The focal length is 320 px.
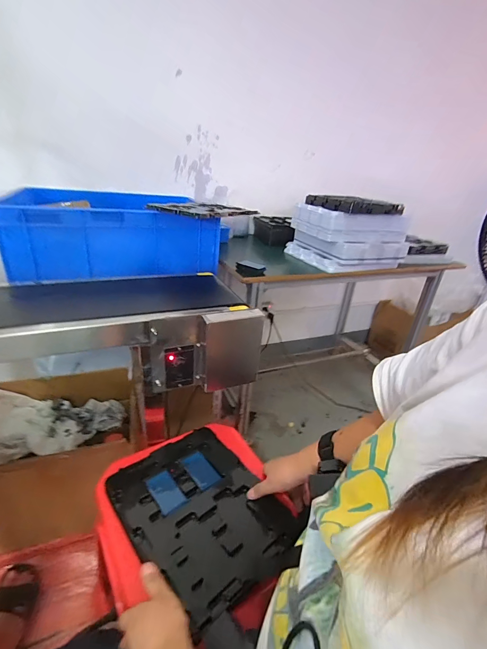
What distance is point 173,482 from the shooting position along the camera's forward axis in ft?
1.83

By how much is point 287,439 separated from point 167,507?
0.89 metres

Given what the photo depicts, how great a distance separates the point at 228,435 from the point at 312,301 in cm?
129.0

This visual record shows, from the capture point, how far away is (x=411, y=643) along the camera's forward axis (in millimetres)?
134

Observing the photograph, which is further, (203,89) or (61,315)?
(203,89)

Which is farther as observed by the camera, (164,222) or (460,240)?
(460,240)

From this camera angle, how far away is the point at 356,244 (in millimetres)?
1064

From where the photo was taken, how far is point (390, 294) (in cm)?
201.5

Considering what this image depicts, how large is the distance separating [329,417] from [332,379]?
0.38 metres

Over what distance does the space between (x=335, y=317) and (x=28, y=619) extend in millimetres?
1794

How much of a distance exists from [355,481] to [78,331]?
18.60 inches

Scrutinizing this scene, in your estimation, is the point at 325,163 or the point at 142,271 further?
the point at 325,163

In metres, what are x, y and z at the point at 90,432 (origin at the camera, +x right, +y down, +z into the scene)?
(-0.440, 0.313, 0.916)

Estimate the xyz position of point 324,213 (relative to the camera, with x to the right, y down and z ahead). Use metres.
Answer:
(0.262, -0.360, 1.030)

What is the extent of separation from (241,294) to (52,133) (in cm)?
85.2

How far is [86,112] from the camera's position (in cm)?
106.5

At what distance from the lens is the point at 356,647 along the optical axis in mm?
160

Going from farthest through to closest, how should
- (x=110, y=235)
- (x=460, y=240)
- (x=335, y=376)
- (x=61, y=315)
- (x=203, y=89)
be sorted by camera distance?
(x=335, y=376)
(x=460, y=240)
(x=203, y=89)
(x=110, y=235)
(x=61, y=315)

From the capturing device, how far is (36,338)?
1.678ft

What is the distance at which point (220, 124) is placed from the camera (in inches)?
45.49

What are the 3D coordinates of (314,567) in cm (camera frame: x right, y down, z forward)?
(6.3, 21.6, 28.3)

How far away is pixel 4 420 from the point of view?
2.880 ft

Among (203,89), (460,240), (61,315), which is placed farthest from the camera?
(460,240)
